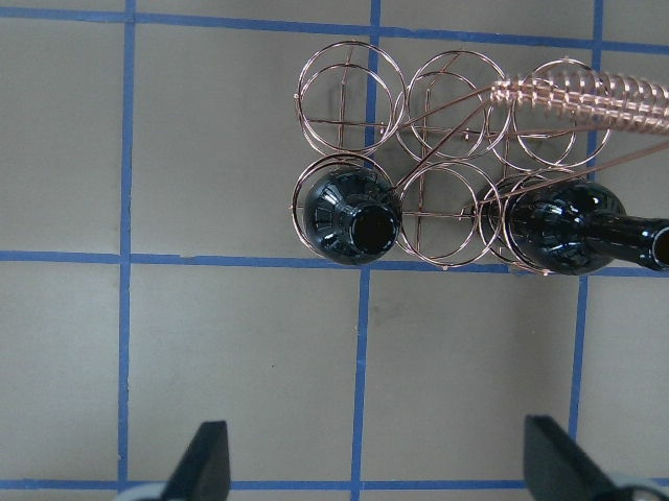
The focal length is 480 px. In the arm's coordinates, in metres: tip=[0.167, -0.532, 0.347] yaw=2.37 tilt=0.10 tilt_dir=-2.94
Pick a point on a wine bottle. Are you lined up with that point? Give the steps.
Wine bottle: at (347, 216)
Spot straight below the gripper: (331, 304)
Error right in the image ≈ 0.001 m
Error up in the image ≈ 0.078 m
Image right, in the arm's axes = (cos(yaw), sin(yaw)) = (cos(2.37), sin(2.37)) = (-0.717, 0.697)
Image up, in the arm's axes = (-sin(yaw), cos(yaw)) = (-0.697, -0.717)
Move = error right · image right + error up · image up = 0.001 · (-0.717, 0.697) + 0.078 · (-0.697, -0.717) = (-0.055, -0.055) m
Target = tip + move = (0.167, -0.532) + (-0.055, -0.055) = (0.112, -0.587) m
Length of the move = √((-0.055)² + (-0.055)²) = 0.078 m
Lined up (within 0.02 m)? 0.078 ≥ 0.02, so no
